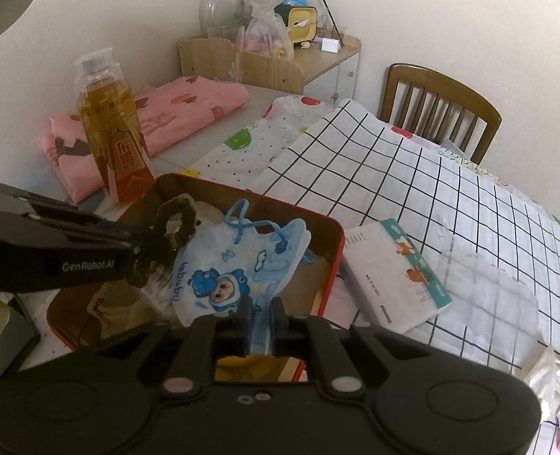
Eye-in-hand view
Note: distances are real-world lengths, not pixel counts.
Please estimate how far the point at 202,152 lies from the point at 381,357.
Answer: 38.0 centimeters
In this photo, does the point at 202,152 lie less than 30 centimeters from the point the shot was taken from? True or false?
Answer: false
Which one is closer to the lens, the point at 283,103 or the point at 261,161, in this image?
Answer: the point at 261,161
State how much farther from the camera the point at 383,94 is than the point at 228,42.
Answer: 46.6 centimeters
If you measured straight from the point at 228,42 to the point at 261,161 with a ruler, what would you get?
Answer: 34.9 centimeters
